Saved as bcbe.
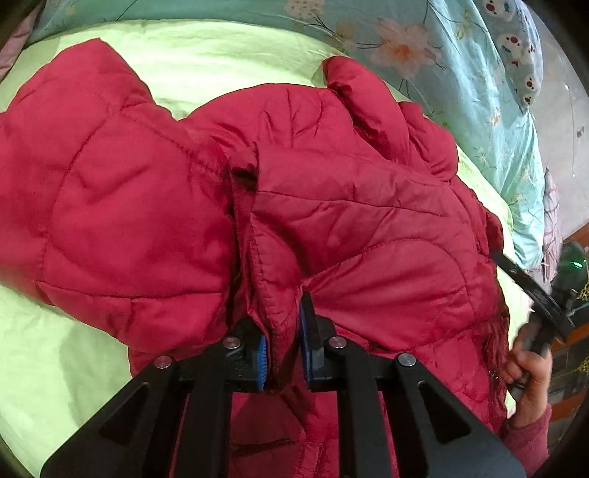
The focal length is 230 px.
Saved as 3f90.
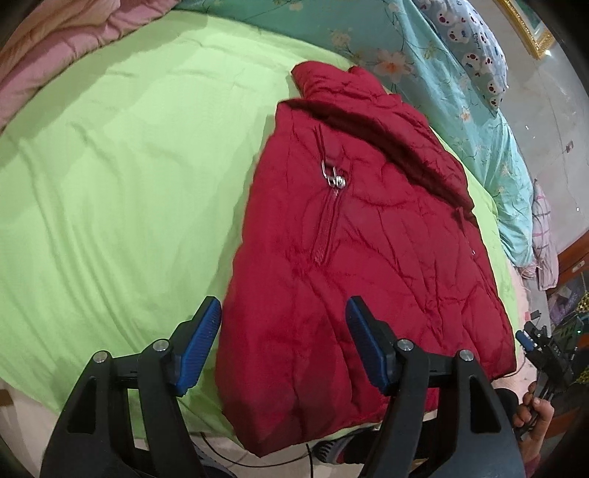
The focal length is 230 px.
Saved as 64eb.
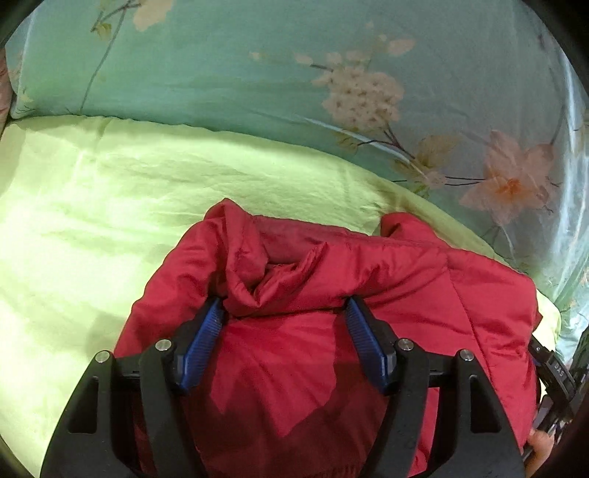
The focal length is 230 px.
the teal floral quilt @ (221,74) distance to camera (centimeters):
10.4
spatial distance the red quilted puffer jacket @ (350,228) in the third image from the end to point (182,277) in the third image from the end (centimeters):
8.0
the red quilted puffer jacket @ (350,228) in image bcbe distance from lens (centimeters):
10.9
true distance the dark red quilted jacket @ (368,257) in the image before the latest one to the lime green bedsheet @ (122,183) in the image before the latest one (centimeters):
22.2
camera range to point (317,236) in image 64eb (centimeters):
11.5
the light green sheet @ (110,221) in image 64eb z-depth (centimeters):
11.7
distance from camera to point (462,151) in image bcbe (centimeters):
35.7
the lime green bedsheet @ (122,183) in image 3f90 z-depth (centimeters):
15.1
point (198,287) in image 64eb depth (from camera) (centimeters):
10.1
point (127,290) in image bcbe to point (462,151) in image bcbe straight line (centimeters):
57.8
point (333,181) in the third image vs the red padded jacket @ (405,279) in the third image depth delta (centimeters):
2.7
